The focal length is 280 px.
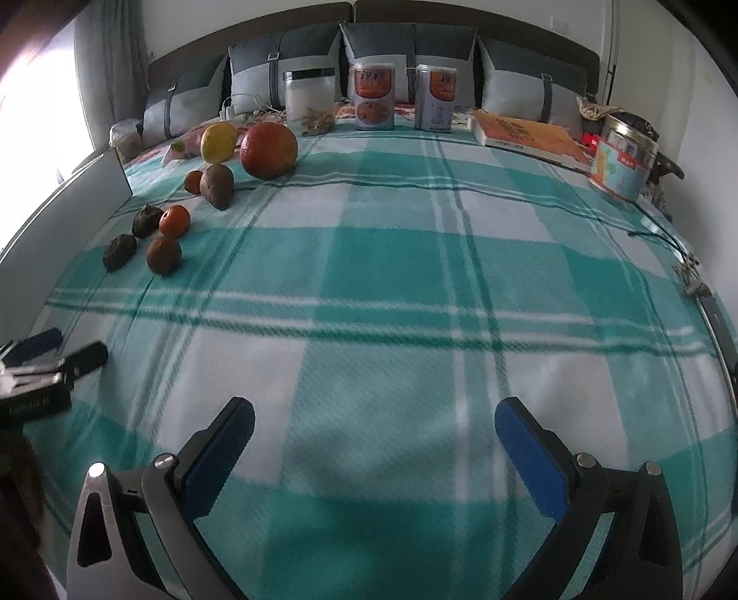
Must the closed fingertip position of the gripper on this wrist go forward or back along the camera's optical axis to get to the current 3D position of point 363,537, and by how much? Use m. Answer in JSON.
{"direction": "back", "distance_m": 0.043}

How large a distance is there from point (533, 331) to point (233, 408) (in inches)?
6.08

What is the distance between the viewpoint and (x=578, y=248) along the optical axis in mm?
194

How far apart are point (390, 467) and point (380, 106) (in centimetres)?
45.3

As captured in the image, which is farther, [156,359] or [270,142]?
[270,142]

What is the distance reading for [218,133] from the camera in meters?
0.30

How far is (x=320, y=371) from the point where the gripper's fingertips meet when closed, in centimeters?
2.8

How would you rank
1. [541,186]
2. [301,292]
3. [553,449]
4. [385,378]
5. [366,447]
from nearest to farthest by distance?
[553,449], [366,447], [385,378], [301,292], [541,186]

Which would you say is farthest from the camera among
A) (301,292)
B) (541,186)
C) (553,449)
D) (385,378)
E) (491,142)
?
(491,142)

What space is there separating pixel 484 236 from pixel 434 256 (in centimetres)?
5.1

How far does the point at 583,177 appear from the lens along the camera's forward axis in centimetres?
31.8

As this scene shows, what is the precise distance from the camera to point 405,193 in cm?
23.8

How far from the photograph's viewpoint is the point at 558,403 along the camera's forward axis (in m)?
0.12

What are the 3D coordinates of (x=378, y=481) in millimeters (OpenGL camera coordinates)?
(2, -66, -101)

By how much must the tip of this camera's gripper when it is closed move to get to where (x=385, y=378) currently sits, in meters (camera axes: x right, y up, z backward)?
(0.005, 0.008, -0.001)

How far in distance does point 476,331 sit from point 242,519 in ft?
0.48

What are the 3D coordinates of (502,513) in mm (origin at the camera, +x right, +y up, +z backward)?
(54, -81, -88)

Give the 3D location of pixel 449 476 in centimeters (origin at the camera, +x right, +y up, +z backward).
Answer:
(3.2, -6.5, -10.1)

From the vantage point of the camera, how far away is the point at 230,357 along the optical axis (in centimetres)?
13.7

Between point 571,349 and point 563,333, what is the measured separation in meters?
0.01

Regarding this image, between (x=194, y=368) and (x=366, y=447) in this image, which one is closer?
(x=366, y=447)

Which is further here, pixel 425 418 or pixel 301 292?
pixel 301 292

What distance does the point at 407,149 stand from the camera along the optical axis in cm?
32.1

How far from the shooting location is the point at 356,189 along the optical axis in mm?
244

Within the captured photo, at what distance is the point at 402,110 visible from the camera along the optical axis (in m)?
0.81

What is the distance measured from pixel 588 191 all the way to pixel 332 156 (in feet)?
1.15

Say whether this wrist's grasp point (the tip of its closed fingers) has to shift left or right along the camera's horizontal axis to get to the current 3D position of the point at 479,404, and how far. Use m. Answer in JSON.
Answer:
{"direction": "right", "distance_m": 0.048}
